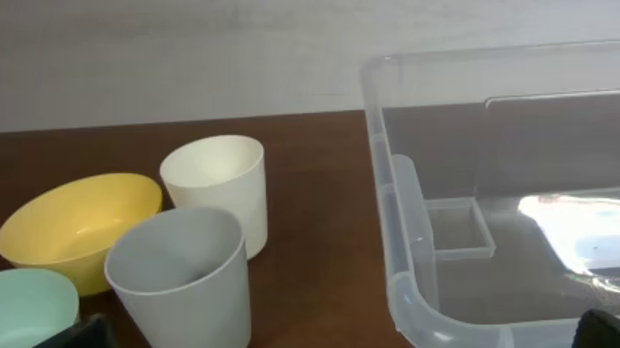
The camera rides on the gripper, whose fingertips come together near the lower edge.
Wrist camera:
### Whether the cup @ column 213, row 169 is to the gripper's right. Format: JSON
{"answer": false}

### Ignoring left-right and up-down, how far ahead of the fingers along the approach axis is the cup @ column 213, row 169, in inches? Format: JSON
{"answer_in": 10.6}

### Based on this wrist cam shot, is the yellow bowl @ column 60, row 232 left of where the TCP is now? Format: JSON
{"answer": true}

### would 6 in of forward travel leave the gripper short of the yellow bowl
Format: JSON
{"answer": true}

